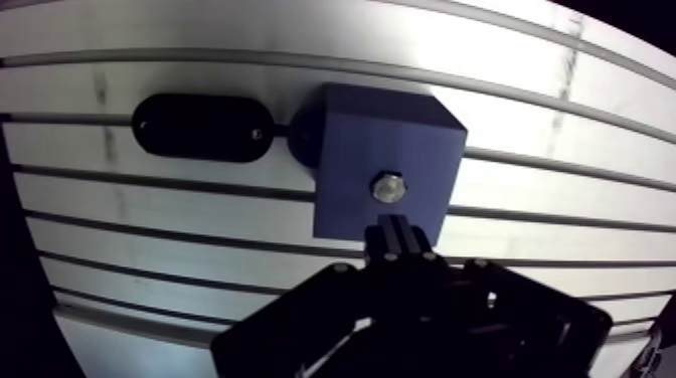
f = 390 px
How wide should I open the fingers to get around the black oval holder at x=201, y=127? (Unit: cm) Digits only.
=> 4.4
